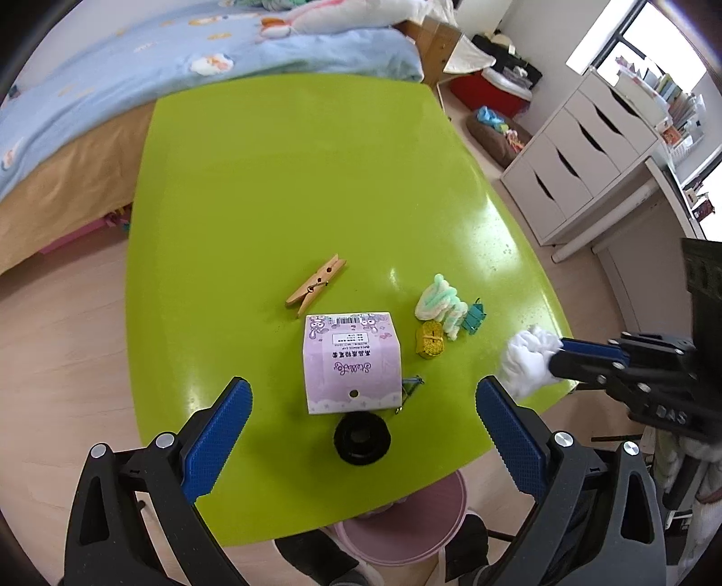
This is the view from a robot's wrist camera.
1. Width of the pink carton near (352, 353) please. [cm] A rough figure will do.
6 centimetres
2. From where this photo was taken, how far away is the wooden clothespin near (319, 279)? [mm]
209 millimetres
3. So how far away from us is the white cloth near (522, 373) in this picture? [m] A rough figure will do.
0.14 metres
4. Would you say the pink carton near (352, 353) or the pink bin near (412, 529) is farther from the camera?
The pink bin
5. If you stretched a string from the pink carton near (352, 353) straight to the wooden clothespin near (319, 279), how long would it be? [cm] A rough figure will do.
7 centimetres
